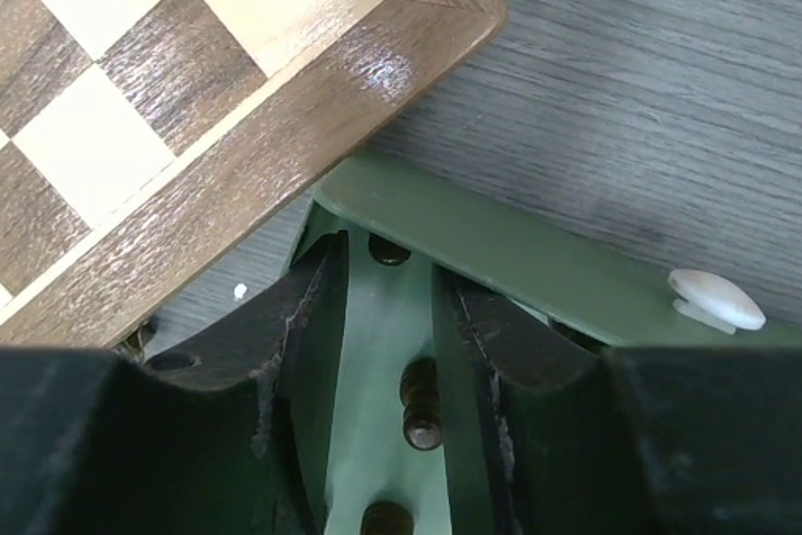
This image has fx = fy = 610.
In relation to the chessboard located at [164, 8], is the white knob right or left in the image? right
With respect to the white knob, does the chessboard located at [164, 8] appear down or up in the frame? up
